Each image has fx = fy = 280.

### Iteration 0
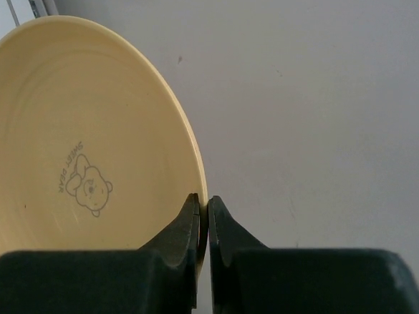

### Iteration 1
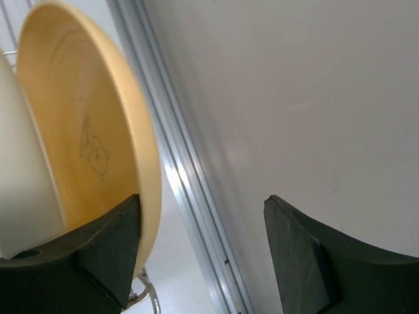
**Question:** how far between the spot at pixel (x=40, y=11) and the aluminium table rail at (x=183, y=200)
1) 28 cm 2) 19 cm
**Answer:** 1

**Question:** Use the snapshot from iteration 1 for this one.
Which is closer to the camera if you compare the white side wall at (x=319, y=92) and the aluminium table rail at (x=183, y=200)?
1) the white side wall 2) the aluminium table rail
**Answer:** 1

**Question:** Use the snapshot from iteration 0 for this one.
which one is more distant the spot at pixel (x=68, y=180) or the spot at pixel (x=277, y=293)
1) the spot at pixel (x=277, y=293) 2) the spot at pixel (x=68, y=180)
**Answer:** 2

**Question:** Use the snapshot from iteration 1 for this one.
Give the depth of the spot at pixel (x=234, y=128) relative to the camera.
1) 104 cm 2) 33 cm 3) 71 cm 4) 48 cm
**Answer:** 2

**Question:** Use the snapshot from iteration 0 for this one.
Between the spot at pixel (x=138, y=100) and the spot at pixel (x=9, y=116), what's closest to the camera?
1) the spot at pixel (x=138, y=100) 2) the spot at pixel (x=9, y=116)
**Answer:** 1

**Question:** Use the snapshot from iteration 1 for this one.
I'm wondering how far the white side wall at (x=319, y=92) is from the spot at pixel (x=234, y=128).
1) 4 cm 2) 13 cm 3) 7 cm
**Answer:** 2

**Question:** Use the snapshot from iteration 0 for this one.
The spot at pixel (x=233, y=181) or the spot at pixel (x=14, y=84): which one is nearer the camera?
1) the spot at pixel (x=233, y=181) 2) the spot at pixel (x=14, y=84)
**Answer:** 2

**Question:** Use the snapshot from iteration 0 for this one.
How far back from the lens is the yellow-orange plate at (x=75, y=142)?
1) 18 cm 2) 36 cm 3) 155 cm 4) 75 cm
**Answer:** 1

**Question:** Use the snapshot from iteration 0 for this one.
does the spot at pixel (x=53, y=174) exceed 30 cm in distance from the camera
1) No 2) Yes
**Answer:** 1

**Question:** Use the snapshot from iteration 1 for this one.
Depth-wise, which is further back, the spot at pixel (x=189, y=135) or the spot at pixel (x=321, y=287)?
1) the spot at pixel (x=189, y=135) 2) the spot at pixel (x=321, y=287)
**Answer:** 1

